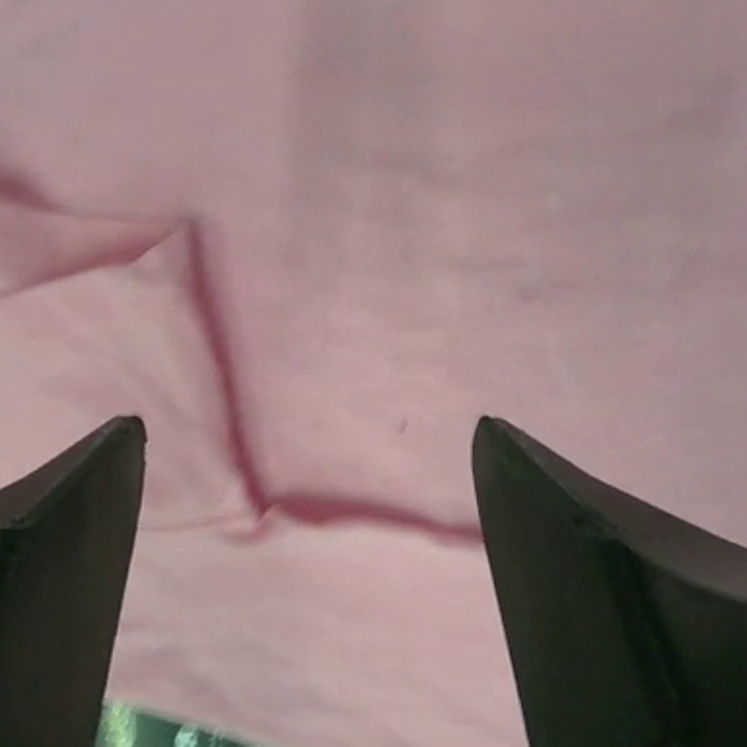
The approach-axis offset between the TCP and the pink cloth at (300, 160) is 12.4 centimetres.
